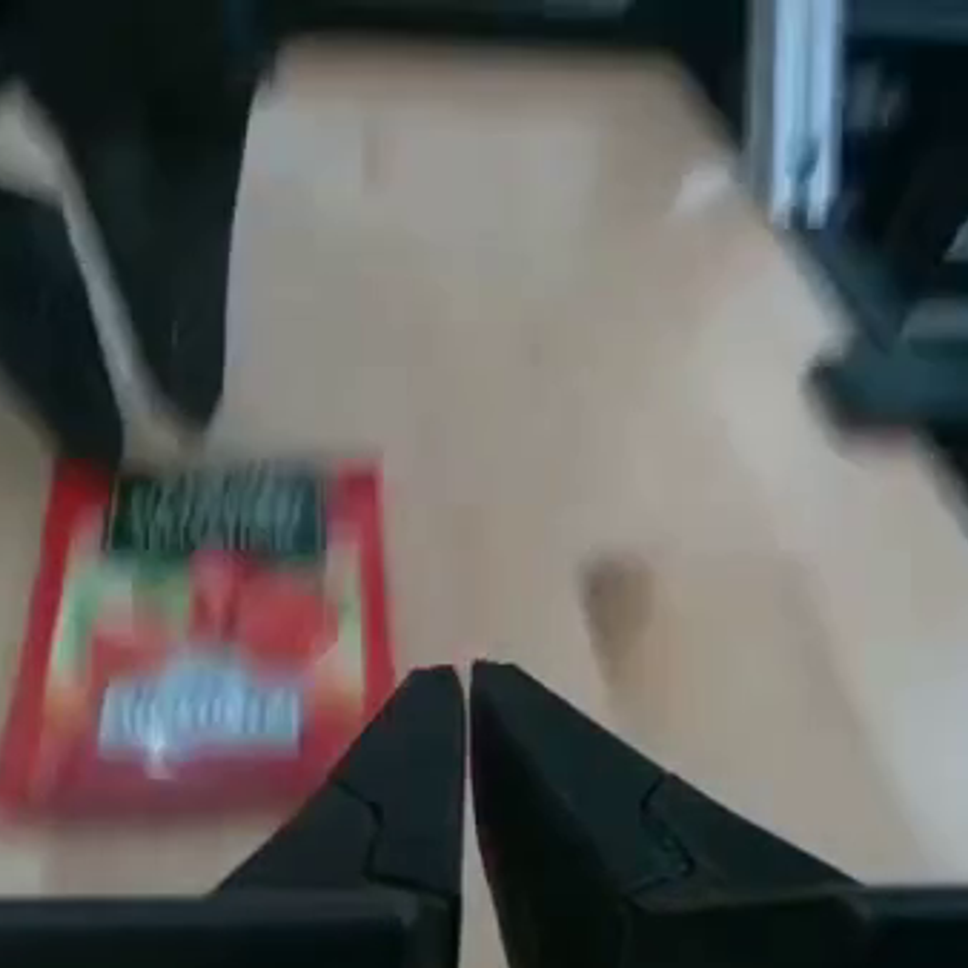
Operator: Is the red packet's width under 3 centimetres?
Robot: No
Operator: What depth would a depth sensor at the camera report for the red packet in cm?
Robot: From the lens, the red packet is about 16.0 centimetres away.
